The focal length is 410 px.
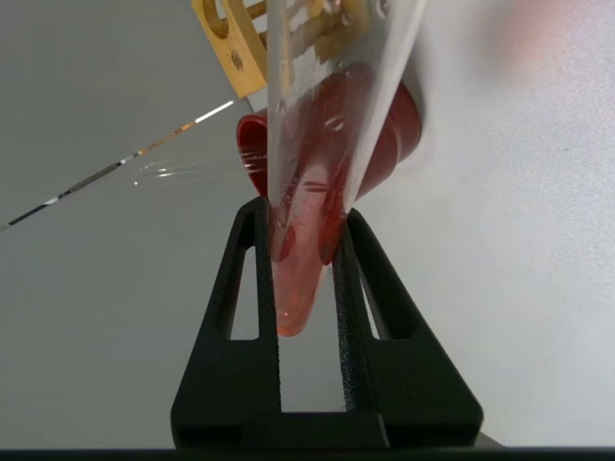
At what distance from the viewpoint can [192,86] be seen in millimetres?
407

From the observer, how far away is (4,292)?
35.3 centimetres

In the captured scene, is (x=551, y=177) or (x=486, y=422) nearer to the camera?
(x=551, y=177)

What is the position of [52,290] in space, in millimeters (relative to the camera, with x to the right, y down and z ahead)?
(-245, 58, 373)

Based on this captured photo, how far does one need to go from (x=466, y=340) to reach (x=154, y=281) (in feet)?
0.988

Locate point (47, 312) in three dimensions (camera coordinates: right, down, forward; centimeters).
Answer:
(-25.0, 7.9, 37.3)

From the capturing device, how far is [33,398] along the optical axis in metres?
0.377

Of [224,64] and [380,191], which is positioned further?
[380,191]

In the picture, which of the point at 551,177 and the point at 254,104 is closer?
the point at 551,177

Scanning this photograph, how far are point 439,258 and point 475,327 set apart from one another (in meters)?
0.065

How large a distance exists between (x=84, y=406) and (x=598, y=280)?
0.443 meters

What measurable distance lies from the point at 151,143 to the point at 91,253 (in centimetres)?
12.3

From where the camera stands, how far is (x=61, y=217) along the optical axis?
0.367 meters

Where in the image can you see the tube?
(300, 287)

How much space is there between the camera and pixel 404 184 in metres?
0.315

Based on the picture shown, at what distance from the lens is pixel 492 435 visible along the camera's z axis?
0.430 m

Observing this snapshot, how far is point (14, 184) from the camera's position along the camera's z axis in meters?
0.345

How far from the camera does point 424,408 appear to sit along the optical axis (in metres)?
0.070
